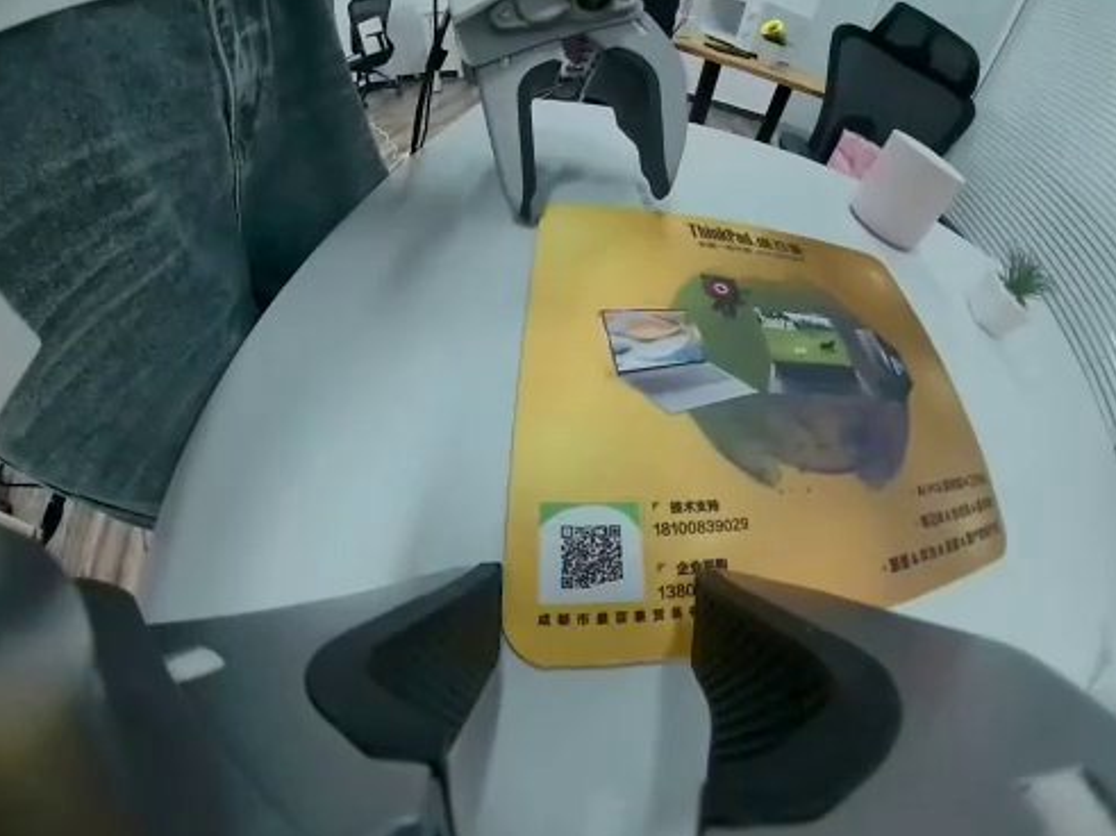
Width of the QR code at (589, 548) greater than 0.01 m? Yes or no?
Yes
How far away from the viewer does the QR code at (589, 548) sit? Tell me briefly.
The distance from the camera to the QR code at (589, 548) is 4.5 in.
